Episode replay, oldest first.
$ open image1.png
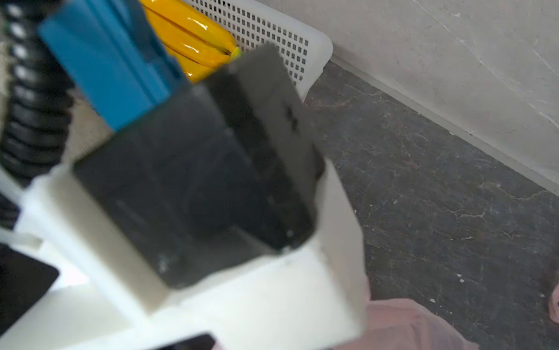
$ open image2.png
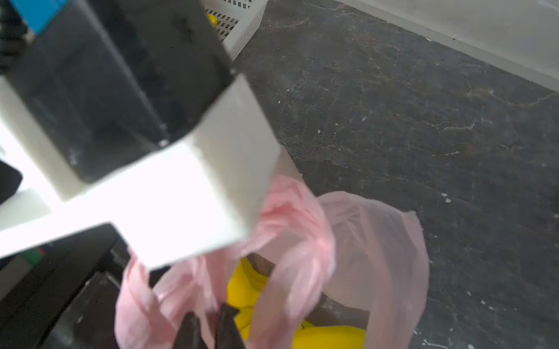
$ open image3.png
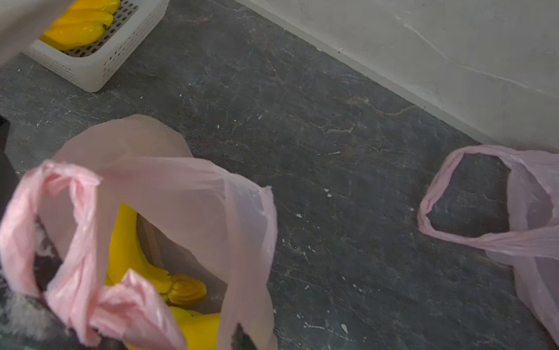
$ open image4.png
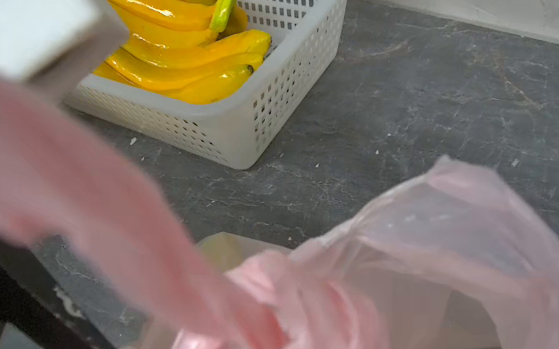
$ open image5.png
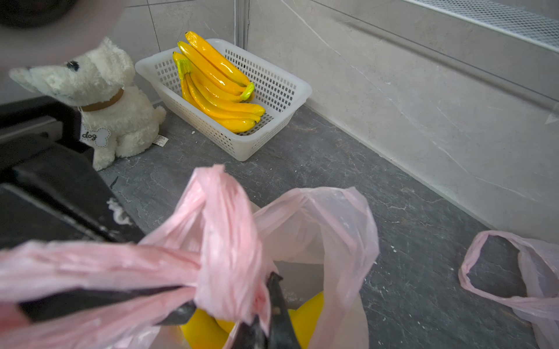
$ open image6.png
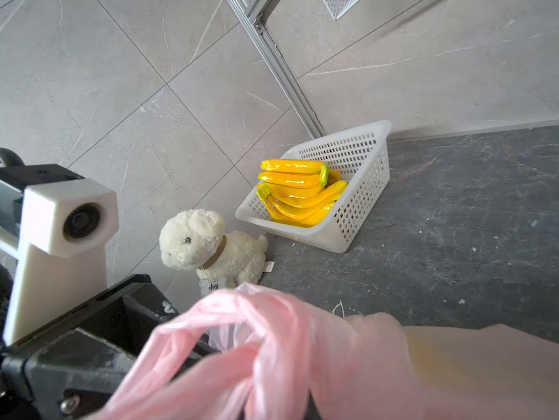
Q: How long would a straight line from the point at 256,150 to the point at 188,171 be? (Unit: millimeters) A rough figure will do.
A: 204 mm.
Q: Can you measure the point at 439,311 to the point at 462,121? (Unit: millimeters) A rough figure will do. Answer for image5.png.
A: 344 mm.
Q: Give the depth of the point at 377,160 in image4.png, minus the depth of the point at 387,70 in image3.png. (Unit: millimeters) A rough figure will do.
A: -236 mm.
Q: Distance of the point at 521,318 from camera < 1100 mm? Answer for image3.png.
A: Yes.
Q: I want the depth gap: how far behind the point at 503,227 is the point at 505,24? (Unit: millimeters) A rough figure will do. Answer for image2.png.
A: 73 mm.
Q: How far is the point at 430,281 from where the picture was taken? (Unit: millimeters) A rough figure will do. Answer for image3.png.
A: 478 mm.
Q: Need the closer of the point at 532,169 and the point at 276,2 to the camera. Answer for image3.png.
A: The point at 532,169.
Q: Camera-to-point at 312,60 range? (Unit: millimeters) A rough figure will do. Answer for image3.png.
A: 577 mm.
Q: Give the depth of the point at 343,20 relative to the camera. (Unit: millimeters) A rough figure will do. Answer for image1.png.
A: 594 mm.
